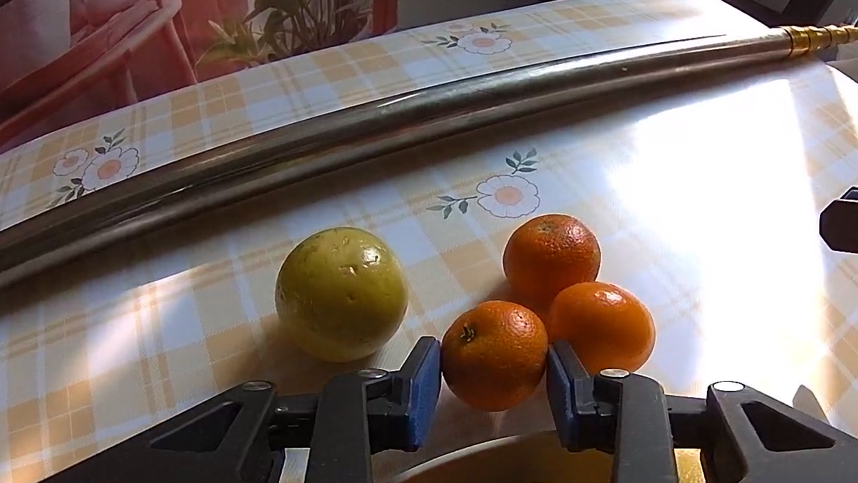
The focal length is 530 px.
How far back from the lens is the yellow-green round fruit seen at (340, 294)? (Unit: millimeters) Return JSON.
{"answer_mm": 163}

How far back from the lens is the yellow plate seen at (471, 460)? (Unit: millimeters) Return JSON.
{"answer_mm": 136}

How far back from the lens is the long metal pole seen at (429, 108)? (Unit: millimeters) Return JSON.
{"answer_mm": 257}

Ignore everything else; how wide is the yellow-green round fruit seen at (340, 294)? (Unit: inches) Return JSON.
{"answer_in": 1.8}

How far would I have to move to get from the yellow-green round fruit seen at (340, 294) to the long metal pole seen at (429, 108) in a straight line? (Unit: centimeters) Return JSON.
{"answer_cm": 12.5}

